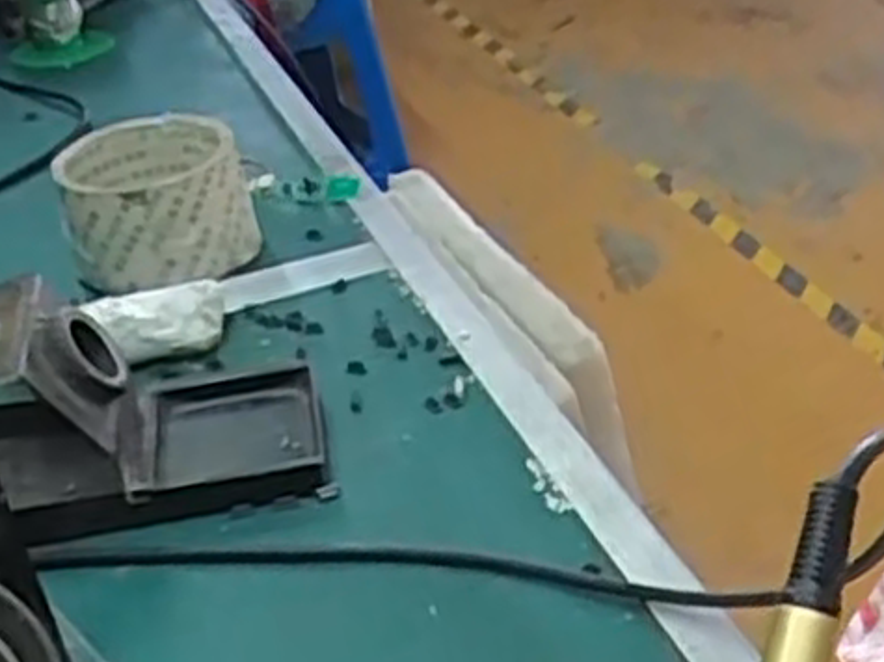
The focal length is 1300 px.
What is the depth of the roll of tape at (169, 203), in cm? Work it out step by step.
Endpoints: (64, 225), (247, 179)
Real span ≈ 9.0 cm
Span in pixels = √((247 - 64)² + (225 - 179)²) = 189 px
Depth = focal length × real span / span in pixels = 1300 × 9.0 / 189 = 61.9 cm
